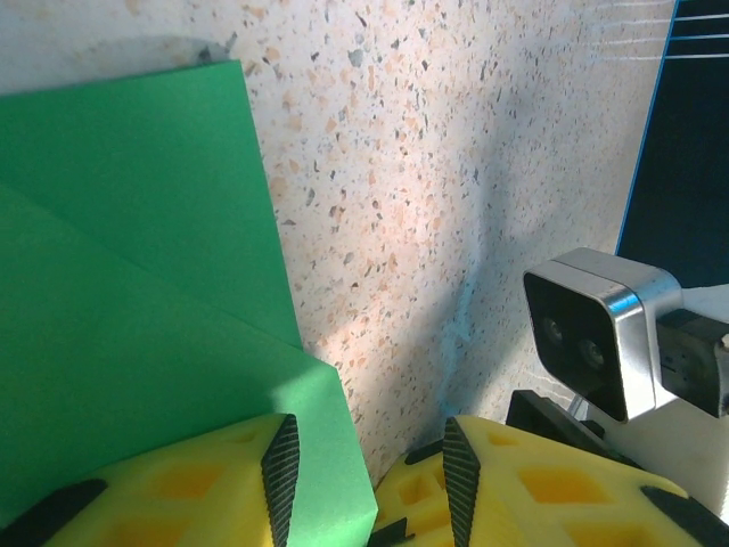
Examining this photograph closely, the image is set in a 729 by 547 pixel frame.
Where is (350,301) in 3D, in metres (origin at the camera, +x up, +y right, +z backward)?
(-0.007, -0.003, -0.110)

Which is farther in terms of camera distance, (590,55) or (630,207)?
(630,207)

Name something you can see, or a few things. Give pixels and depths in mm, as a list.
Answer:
- paper [137, 342]: 65 mm

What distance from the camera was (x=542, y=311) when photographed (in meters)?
0.145

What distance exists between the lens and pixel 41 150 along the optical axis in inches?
2.01

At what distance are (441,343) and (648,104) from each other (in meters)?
0.401

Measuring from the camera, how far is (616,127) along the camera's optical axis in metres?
0.324

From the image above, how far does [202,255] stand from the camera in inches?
2.79

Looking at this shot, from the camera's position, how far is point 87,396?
61 millimetres

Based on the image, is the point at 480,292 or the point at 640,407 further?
the point at 480,292

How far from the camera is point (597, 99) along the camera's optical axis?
0.848ft

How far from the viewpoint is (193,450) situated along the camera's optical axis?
72mm

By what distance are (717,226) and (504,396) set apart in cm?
42.2

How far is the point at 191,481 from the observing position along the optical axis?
0.212ft

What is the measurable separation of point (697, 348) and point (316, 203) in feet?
0.319

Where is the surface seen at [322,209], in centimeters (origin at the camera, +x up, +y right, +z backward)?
(1.3, -0.9, -9.4)

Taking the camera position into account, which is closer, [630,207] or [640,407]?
[640,407]

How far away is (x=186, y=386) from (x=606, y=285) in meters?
0.109
